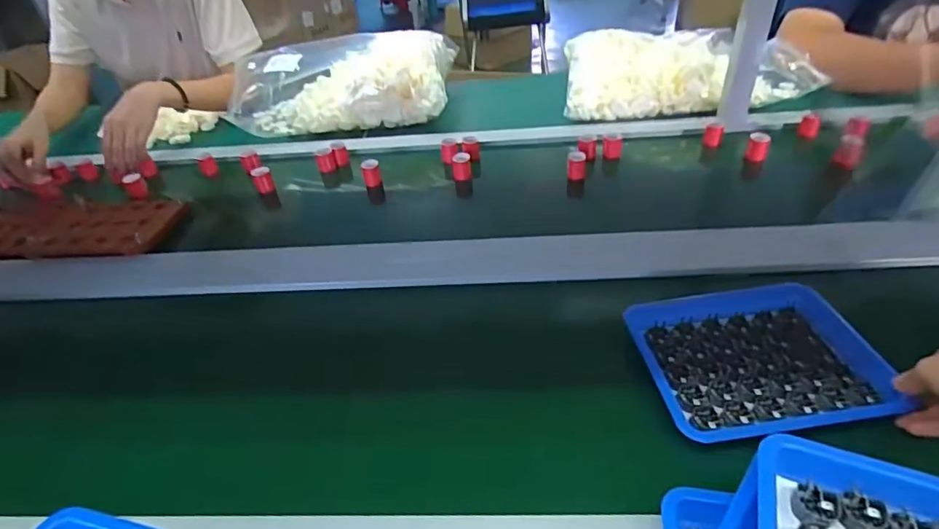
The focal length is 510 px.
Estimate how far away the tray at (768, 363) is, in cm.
52.7
